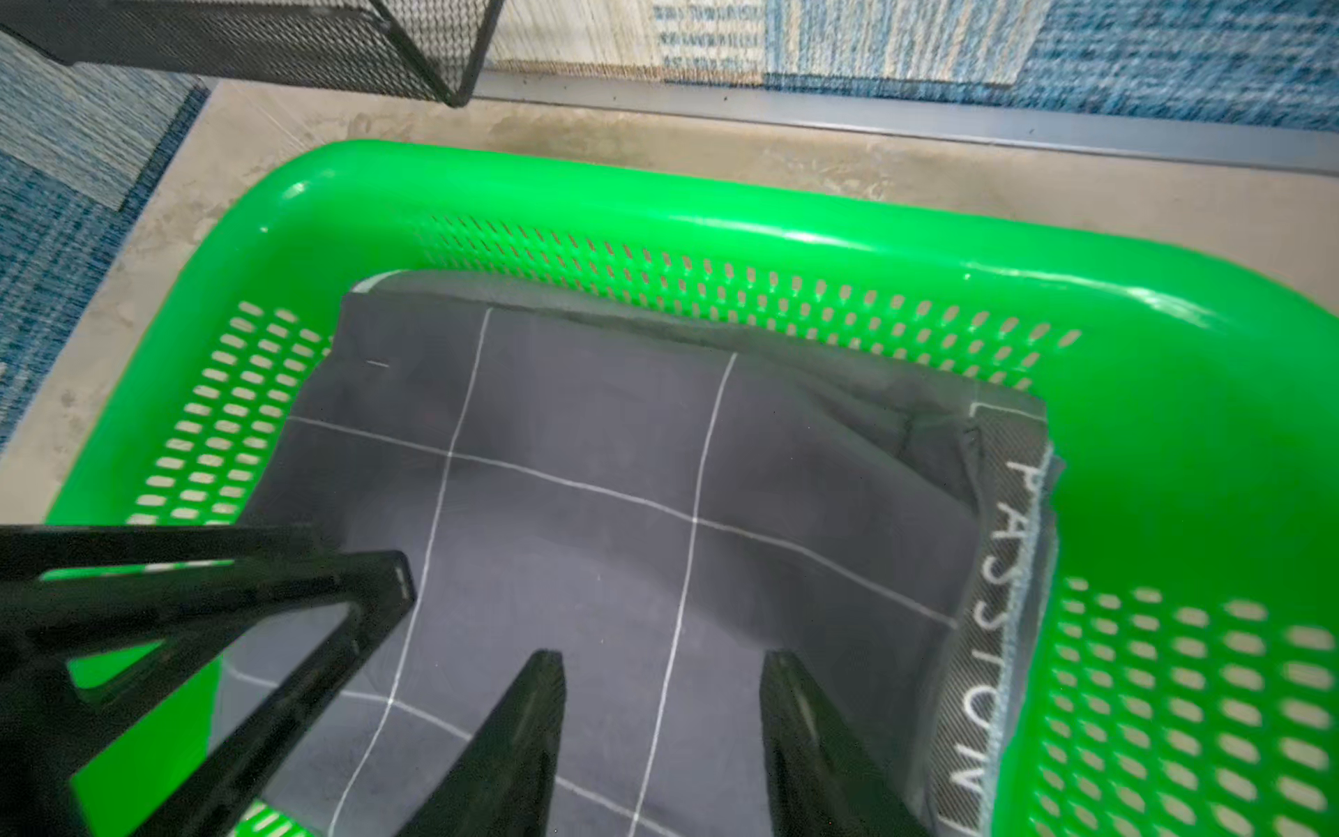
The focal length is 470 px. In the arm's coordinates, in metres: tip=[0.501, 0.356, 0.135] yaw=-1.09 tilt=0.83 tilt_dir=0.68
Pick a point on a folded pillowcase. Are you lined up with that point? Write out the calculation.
Folded pillowcase: pixel (617, 470)
Where the gripper would land if lowered straight down: (701, 653)
Offset right in the picture ≈ -0.028 m
Offset up in the picture ≈ 0.053 m
Picture right, in the arm's axes = (cos(yaw), sin(yaw)) = (cos(-1.09), sin(-1.09)) = (0.462, -0.887)
Picture up, in the arm's axes = (-sin(yaw), cos(yaw)) = (0.887, 0.462)
Move = offset right · picture right + offset up · picture up = -0.028 · (0.462, -0.887) + 0.053 · (0.887, 0.462) = (0.034, 0.049) m
New position = tip + move = (0.501, 0.356) + (0.034, 0.049) = (0.535, 0.405) m
Distance to move = √(0.034² + 0.049²) = 0.060 m
Lined up (within 0.02 m)? 0.060 ≥ 0.02, so no
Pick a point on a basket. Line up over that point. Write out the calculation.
Basket: pixel (724, 216)
Where the gripper would land if lowered straight down: (701, 653)
Offset right in the picture ≈ 0.014 m
Offset up in the picture ≈ 0.116 m
Picture right, in the arm's axes = (cos(yaw), sin(yaw)) = (cos(-1.09), sin(-1.09)) = (0.462, -0.887)
Picture up, in the arm's axes = (-sin(yaw), cos(yaw)) = (0.887, 0.462)
Move = offset right · picture right + offset up · picture up = 0.014 · (0.462, -0.887) + 0.116 · (0.887, 0.462) = (0.109, 0.041) m
New position = tip + move = (0.501, 0.356) + (0.109, 0.041) = (0.610, 0.397) m
Distance to move = √(0.109² + 0.041²) = 0.116 m
Lined up before the move (within 0.02 m)? 0.116 ≥ 0.02, so no
